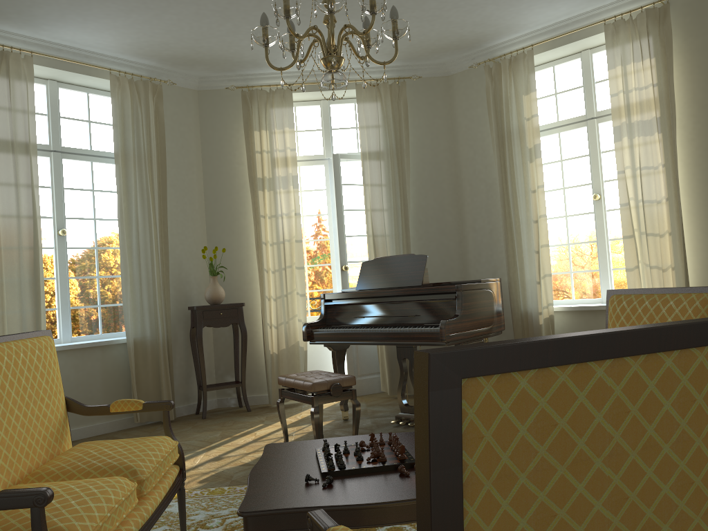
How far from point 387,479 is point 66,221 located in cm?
489

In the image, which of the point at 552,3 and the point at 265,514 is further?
the point at 552,3

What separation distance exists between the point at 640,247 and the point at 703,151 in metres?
0.94

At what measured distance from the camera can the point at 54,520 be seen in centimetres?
180

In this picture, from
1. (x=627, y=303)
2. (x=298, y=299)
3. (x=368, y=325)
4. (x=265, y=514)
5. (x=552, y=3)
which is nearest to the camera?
(x=265, y=514)

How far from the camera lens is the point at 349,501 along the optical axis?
1.98m

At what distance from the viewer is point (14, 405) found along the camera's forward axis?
2439 millimetres

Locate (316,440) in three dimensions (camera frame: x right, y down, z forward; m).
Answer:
(-0.17, 0.81, 2.83)

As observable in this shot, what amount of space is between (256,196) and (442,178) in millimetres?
2056

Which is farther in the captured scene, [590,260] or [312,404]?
[590,260]

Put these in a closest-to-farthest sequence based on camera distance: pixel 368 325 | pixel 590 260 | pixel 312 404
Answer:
pixel 312 404, pixel 368 325, pixel 590 260

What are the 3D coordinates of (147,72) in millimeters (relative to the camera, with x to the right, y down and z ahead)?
(-2115, -1980, 6282)

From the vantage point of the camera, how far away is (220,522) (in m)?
3.22

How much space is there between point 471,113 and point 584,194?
58.7 inches

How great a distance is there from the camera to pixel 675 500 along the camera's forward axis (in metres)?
1.00

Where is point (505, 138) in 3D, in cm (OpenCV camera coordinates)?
(154, -129, 623)

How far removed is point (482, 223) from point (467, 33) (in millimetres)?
1945

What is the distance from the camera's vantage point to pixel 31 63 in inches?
210

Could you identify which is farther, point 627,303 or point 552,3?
point 552,3

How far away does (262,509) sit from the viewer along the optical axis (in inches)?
77.4

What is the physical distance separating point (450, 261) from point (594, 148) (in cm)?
187

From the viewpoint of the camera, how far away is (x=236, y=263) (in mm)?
6718

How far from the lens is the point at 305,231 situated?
708cm
